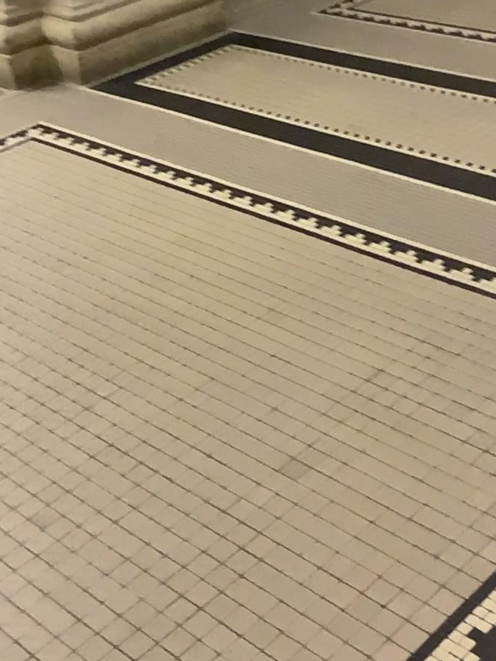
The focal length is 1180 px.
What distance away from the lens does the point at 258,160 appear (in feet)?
10.9

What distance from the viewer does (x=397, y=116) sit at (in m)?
3.50

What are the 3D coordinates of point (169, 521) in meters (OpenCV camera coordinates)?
(-0.13, 0.32, 2.05)

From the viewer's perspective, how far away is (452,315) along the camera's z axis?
250 cm

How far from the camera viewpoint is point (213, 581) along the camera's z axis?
1.92 m

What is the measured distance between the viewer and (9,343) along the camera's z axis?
8.56 feet

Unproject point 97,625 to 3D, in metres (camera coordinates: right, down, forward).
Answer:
(-0.23, 0.44, 1.86)

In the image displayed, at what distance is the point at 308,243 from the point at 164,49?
165cm

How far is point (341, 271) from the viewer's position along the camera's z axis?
8.91ft

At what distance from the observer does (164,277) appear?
110 inches

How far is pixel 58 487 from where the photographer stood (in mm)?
2164

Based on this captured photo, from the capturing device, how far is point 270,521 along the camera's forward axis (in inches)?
79.8

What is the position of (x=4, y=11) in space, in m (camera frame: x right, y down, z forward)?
(-0.87, -1.13, 4.10)
